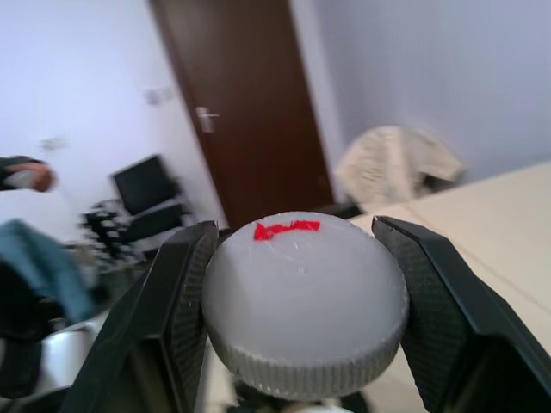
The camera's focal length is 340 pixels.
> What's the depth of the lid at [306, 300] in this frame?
I'd estimate 2.9 inches.
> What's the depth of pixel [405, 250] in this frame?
I'd estimate 3.3 inches.
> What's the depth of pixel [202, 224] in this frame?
I'd estimate 3.7 inches.
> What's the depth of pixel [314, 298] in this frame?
I'd estimate 2.9 inches.
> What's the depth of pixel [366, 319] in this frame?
I'd estimate 2.8 inches.
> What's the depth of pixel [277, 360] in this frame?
I'd estimate 2.6 inches.
